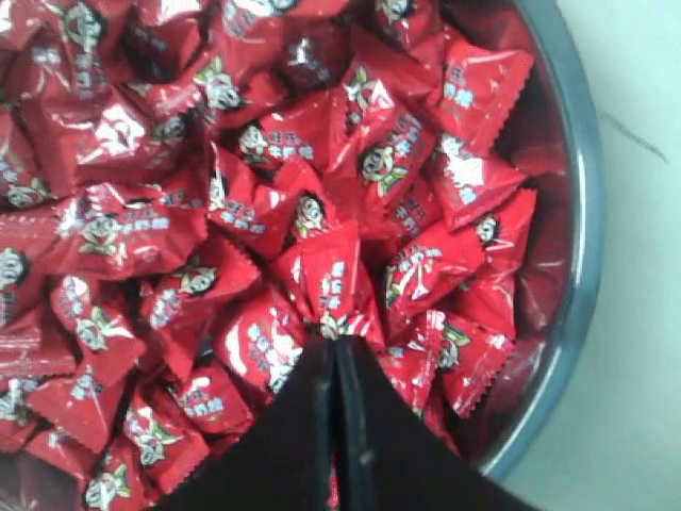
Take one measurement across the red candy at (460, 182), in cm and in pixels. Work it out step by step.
Real size ≈ 2.3 cm
Opposite edges: (432, 162), (494, 207)
Size in the image = √((494 - 432)² + (207 - 162)²) = 77 px
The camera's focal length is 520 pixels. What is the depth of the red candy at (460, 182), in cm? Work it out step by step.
Distance = focal length · real size / size in the image = 520 · 2.3 / 77 = 15.5 cm
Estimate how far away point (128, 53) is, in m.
0.160
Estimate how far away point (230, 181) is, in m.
0.161
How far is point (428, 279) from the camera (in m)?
0.157
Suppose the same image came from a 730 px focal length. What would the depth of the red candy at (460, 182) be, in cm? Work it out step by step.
Distance = focal length · real size / size in the image = 730 · 2.3 / 77 = 21.8 cm
